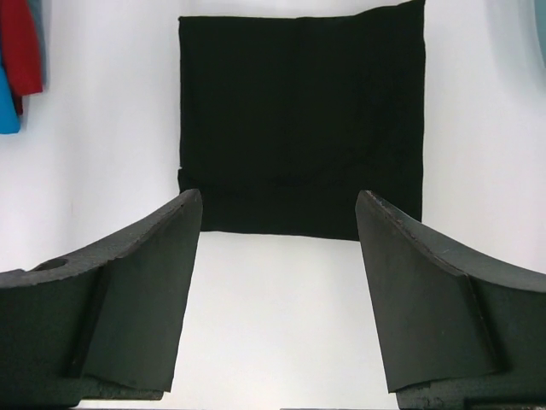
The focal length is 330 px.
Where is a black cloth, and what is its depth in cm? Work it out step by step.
Pixel: (302, 108)
Opposite edges: (181, 118), (423, 120)
Size in pixels = √((423 − 181)² + (120 − 118)²) = 242 px
Physical size ≈ 30.8 cm
Distance from the camera = focal length × physical size / size in pixels = 330 × 30.8 / 242 = 42.0 cm
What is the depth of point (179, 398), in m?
0.41
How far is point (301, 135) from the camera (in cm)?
41.9
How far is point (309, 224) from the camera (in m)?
0.40
